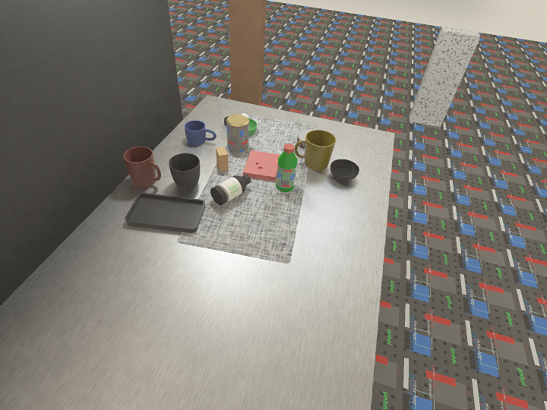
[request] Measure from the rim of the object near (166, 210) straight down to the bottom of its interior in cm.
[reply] 1
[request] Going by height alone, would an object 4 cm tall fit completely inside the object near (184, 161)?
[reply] yes
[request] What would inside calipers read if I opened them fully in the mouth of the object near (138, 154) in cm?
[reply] 7
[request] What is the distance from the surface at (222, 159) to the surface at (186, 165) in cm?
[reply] 11
